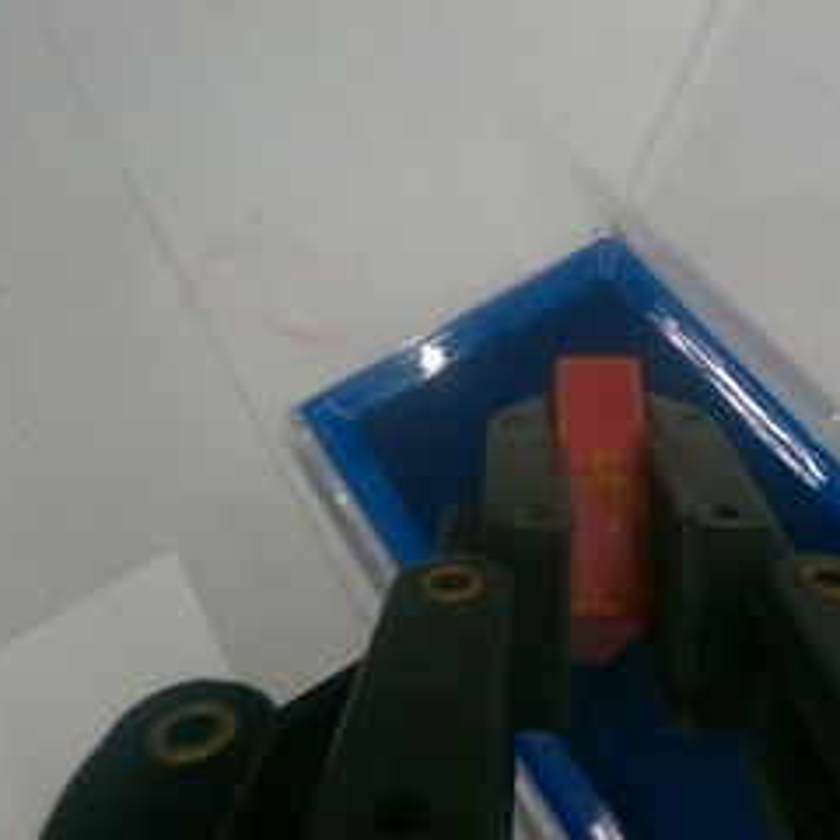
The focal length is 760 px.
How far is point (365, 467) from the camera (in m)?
0.151
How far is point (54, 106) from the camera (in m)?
0.227
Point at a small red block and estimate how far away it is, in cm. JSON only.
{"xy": [603, 502], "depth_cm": 9.3}
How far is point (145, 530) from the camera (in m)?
0.162
